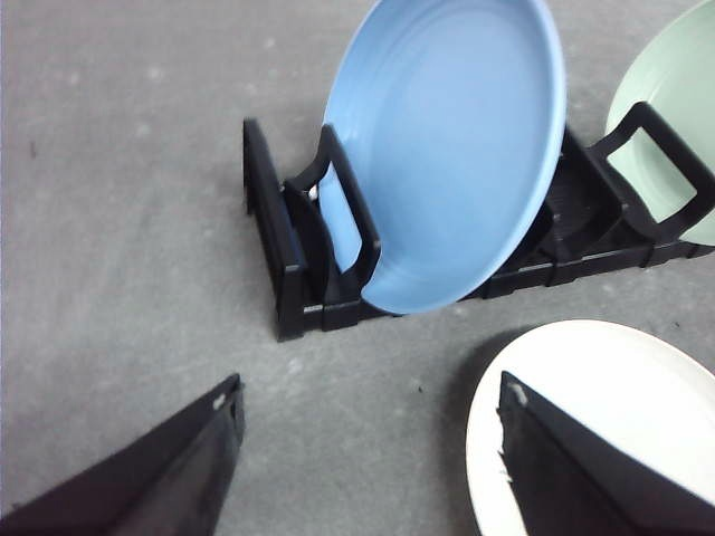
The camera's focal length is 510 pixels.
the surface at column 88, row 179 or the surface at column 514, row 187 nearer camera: The surface at column 514, row 187
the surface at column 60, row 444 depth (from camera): 10.5 inches
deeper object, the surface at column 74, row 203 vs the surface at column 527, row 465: The surface at column 74, row 203
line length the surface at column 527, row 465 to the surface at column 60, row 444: 10.2 inches
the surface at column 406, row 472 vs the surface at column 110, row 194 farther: The surface at column 110, row 194
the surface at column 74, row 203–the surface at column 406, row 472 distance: 11.3 inches
